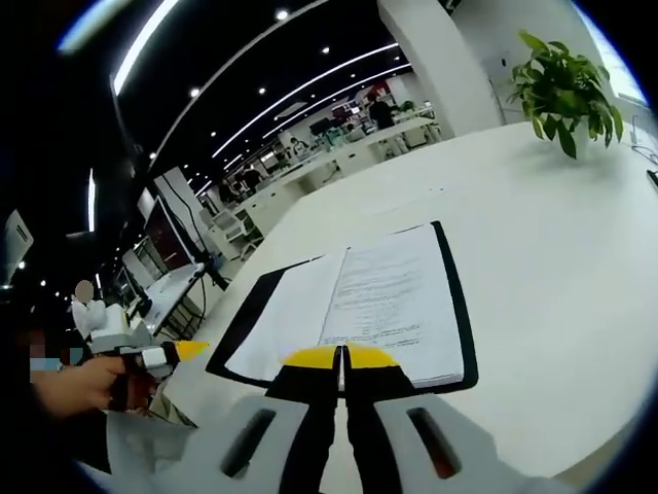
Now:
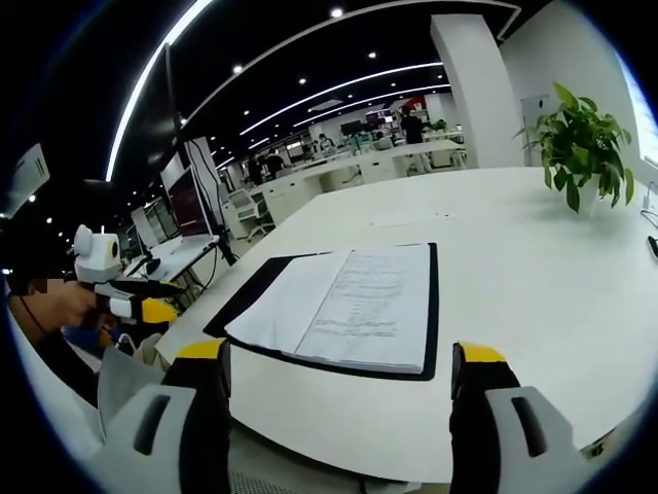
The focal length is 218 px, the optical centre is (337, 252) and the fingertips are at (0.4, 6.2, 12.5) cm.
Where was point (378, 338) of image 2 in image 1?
[402, 348]
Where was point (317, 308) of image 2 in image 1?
[322, 324]
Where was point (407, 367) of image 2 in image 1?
[444, 378]
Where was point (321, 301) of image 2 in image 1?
[325, 314]
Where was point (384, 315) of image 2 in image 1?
[401, 318]
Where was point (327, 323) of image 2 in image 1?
[337, 341]
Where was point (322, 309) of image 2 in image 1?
[328, 324]
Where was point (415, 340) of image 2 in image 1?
[446, 341]
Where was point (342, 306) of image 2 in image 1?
[351, 316]
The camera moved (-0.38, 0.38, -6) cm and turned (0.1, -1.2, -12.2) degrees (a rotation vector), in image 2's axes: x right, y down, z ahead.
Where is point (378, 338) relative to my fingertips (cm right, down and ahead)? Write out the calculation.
Same point in image 1: (402, 348)
Lens distortion: too large to triangulate
Depth by eye ≈ 27.6 cm
Right of the camera ≈ 5.6 cm
Down from the camera ≈ 11.6 cm
Offset = (right, down, depth) − fingertips = (5.6, 11.6, 27.6) − (0.4, 6.2, 12.5) = (5.2, 5.4, 15.1) cm
Between the fingers? no
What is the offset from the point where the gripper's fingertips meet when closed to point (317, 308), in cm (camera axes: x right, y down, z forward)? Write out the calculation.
Same point in image 1: (322, 324)
Lens distortion: too large to triangulate
Depth by eye ≈ 37.7 cm
Right of the camera ≈ -3.6 cm
Down from the camera ≈ 9.9 cm
Offset = (right, down, depth) − fingertips = (-3.6, 9.9, 37.7) − (0.4, 6.2, 12.5) = (-4.0, 3.7, 25.2) cm
Between the fingers? no
